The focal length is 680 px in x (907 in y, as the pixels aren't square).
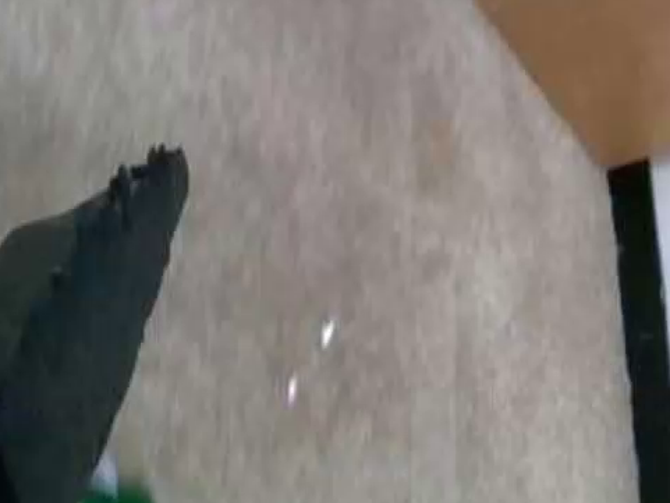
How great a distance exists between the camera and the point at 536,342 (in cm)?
54.8

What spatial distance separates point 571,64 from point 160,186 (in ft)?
1.88

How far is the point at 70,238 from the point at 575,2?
21.07 inches

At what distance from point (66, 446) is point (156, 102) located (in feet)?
0.68

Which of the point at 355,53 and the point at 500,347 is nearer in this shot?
the point at 355,53

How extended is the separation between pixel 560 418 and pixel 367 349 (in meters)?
0.27

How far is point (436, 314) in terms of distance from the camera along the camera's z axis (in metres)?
0.43

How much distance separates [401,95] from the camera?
0.44 m

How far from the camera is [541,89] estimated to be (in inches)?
25.28

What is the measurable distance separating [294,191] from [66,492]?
0.26 metres

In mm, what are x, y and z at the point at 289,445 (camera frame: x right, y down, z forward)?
(-19, 65, 317)

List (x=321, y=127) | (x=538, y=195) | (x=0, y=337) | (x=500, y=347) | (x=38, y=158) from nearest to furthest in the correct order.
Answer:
(x=0, y=337), (x=38, y=158), (x=321, y=127), (x=500, y=347), (x=538, y=195)

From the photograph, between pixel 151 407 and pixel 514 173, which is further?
pixel 514 173

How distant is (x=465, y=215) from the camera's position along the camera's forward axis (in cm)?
48.4

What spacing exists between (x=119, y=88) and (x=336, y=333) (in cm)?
14.2

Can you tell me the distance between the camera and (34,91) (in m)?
0.24

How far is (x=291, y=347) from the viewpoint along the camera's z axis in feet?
1.07

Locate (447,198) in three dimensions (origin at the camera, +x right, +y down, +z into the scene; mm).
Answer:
(79, -28, 465)

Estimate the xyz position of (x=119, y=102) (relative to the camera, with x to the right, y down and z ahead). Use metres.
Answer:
(-0.082, -0.044, 0.271)

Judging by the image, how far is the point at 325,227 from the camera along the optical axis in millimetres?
357

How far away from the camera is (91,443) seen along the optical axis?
98 mm

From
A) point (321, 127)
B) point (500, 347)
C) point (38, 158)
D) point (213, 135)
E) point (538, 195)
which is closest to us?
point (38, 158)

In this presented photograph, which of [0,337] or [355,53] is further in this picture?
[355,53]
